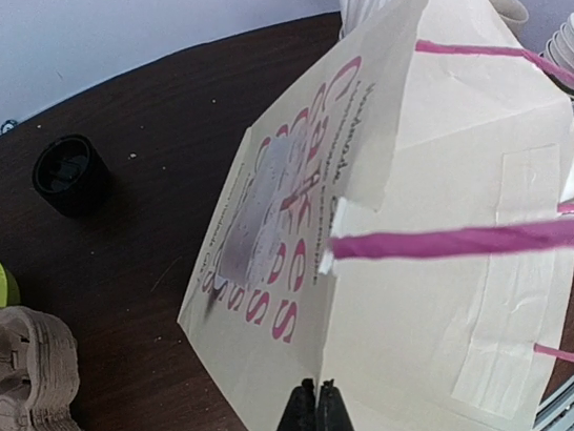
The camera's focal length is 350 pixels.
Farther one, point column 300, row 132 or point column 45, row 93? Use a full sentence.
When point column 300, row 132 and point column 45, row 93 are compared by camera distance, the farther is point column 45, row 93.
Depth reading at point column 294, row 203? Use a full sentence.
The depth of point column 294, row 203 is 5.3 inches.
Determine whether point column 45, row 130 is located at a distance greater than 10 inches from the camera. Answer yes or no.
Yes.
